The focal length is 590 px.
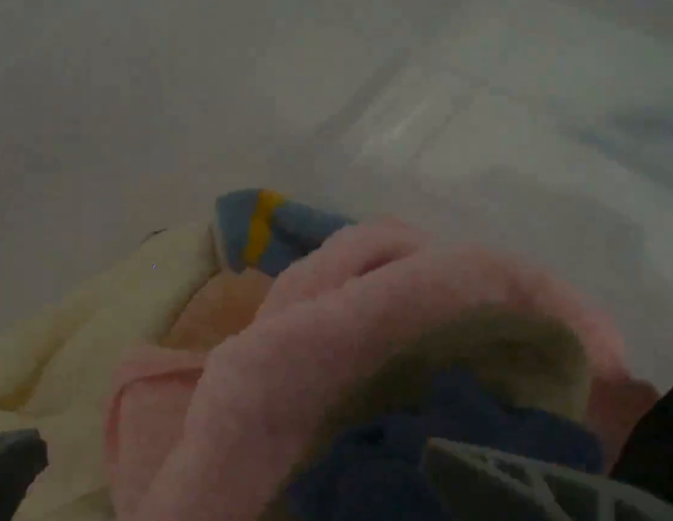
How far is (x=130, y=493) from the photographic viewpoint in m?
0.22

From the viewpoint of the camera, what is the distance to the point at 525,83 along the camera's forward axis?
1.482ft

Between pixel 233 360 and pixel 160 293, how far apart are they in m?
0.10

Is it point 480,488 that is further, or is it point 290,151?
point 290,151

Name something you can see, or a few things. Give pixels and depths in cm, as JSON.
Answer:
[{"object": "pink garment", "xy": [298, 377], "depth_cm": 21.6}]

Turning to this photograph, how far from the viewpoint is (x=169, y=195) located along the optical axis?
0.44 m

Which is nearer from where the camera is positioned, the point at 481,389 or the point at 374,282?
the point at 481,389

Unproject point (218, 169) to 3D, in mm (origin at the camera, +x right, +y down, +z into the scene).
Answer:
(-87, -72, 449)

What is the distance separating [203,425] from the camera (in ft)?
0.67

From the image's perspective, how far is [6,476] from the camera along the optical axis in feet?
0.29

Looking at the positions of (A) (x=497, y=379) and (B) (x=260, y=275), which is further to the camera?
(B) (x=260, y=275)

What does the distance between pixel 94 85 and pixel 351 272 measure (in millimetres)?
359

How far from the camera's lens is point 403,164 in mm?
420

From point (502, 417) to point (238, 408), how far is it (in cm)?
8.8

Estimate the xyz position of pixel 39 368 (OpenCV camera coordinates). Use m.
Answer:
(-0.152, 0.056, 0.283)

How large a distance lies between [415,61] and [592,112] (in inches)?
5.43

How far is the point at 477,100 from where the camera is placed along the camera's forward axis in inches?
17.59

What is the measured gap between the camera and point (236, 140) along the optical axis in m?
0.46
